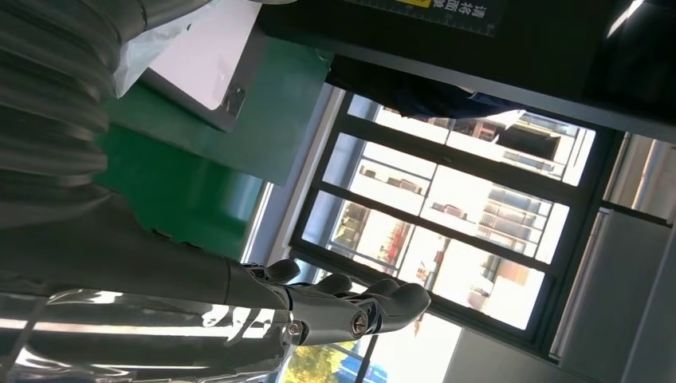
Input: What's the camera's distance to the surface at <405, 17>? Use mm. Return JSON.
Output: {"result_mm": 377}
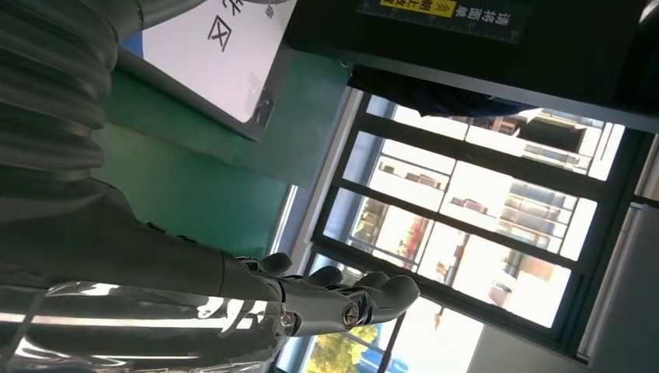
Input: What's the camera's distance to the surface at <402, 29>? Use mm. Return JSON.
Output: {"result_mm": 386}
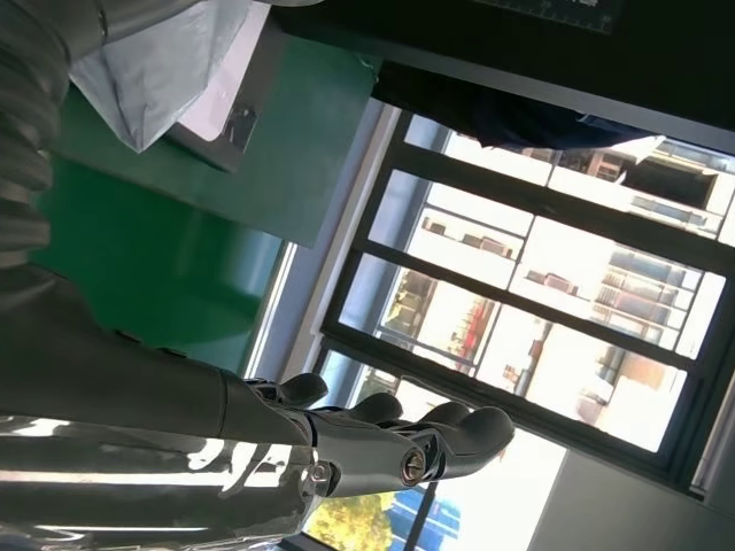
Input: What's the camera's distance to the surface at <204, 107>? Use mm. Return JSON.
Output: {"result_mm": 399}
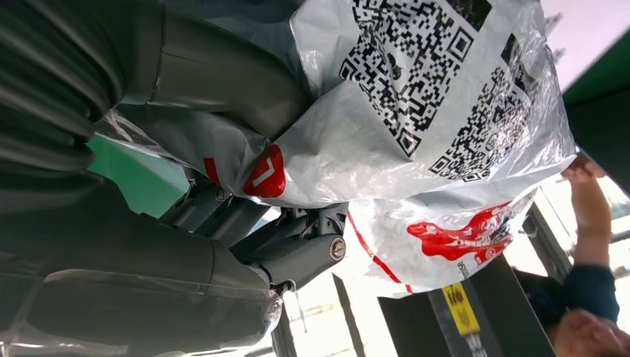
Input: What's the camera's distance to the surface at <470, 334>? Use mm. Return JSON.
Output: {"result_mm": 279}
